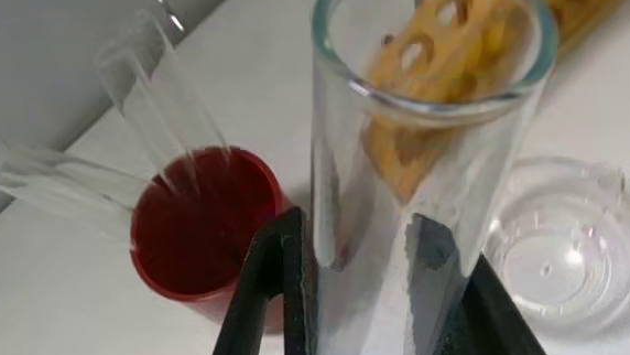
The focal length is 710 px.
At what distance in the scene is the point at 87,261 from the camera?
1.556 feet

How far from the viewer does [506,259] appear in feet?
1.249

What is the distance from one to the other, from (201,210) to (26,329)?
18.3 centimetres

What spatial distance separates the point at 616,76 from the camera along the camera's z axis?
41.0 centimetres

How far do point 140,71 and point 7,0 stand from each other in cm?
10.3

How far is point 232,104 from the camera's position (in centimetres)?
48.9

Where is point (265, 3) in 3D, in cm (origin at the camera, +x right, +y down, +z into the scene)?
(-3.5, -12.1, 51.9)

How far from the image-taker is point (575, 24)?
0.420m

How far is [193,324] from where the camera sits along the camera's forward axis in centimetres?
42.8

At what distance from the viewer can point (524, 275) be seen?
374 mm

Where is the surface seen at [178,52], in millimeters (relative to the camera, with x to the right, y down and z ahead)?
(-98, -89, 526)

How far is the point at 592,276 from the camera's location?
364 mm

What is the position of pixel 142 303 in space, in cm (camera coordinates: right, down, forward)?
(-11.0, 8.1, 44.6)

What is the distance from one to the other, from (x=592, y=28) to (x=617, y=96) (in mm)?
48

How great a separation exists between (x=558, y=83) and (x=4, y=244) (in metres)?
0.386

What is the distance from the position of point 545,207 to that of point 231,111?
21.5 centimetres

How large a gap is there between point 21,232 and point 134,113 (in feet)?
0.388

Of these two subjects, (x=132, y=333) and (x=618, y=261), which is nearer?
(x=618, y=261)

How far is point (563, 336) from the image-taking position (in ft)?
1.165
